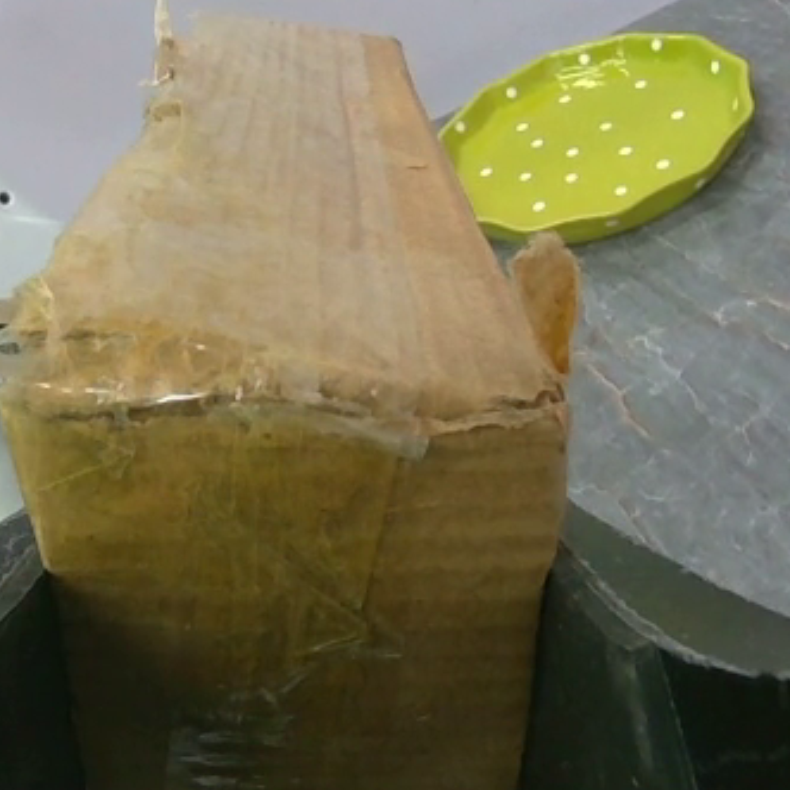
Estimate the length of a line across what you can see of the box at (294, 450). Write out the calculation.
Real size ~ 5.1 cm
Edge pixels: (10, 450), (565, 450)
Apparent size = 565 - 10 = 555 px
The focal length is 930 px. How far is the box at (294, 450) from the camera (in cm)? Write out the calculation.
Depth = focal length * real size / apparent size = 930 * 5.1 / 555 = 8.5 cm
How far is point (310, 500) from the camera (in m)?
0.09
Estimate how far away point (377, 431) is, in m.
0.08
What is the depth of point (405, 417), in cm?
8.4
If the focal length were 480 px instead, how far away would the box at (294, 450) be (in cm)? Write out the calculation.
Depth = focal length * real size / apparent size = 480 * 5.1 / 555 = 4.4 cm
